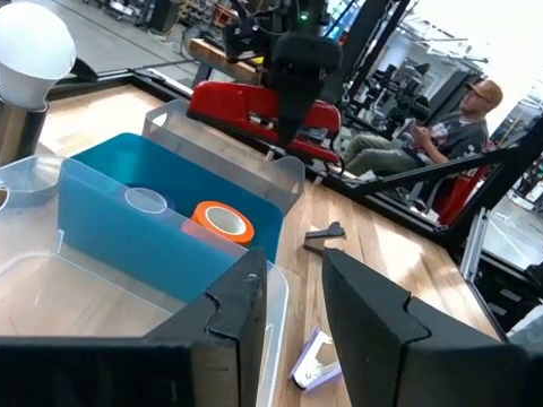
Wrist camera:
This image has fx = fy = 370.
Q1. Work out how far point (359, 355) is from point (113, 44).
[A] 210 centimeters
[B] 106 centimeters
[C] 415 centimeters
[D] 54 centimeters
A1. C

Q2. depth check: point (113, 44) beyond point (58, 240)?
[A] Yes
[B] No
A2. A

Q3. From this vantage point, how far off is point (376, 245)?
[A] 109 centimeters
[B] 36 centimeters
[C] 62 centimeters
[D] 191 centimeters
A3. C

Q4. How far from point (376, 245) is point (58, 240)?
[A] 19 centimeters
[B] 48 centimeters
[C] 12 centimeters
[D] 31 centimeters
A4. B

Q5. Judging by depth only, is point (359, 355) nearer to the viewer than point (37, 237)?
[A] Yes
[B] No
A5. A

